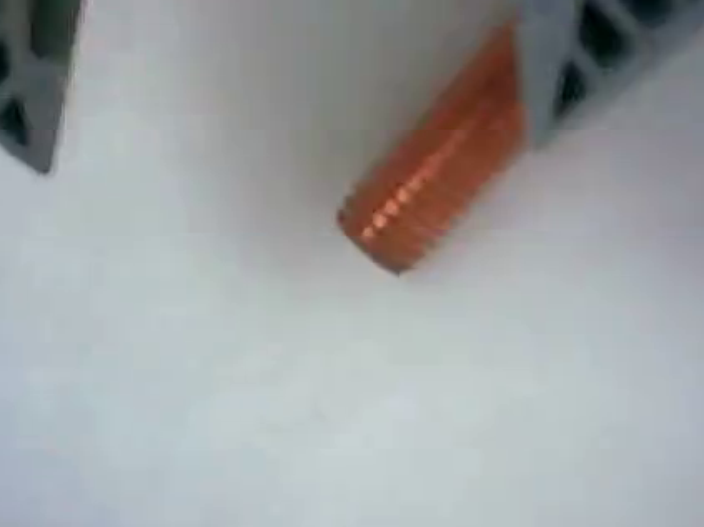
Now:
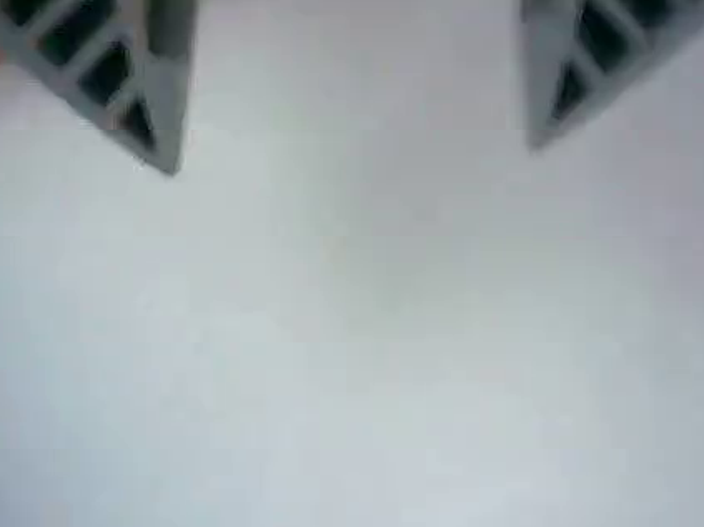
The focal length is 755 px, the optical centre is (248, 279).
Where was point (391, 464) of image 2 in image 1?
[242, 376]
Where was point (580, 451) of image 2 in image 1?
[425, 295]
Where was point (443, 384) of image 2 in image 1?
[268, 280]
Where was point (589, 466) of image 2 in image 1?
[440, 305]
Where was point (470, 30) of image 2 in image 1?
out of view
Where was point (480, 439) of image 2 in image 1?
[321, 320]
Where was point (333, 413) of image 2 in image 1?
[168, 348]
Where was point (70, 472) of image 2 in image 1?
out of view
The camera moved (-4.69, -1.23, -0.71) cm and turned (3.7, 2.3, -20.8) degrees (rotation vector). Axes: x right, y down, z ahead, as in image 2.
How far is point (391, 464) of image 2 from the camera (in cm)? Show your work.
Same point in image 1: (242, 376)
Lens distortion: small
Without the rotation = (242, 376) rotated by (-3.7, -2.3, 20.8) degrees = (169, 411)
Parallax in x = 169 − 391 = -222 px
Pixels from centre = 169 − 248 = -79 px
Depth = (focal length × move right − pixels from centre × move ahead) ÷ parallax = (755 × (-4.69) − (-79) × (-0.71)) ÷ (-222) = (-3540.95 − 56.09) ÷ (-222) = -3597.04 ÷ (-222) = 16.2 cm
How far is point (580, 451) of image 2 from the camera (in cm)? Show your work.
Same point in image 1: (425, 295)
Lens distortion: small
Without the rotation = (425, 295) rotated by (-3.7, -2.3, 20.8) degrees = (369, 399)
Parallax in x = 369 − 580 = -211 px
Pixels from centre = 369 − 248 = 121 px
Depth = (focal length × move right − pixels from centre × move ahead) ÷ parallax = (755 × (-4.69) − 121 × (-0.71)) ÷ (-211) = (-3540.95 − (-85.91)) ÷ (-211) = -3455.04 ÷ (-211) = 16.4 cm
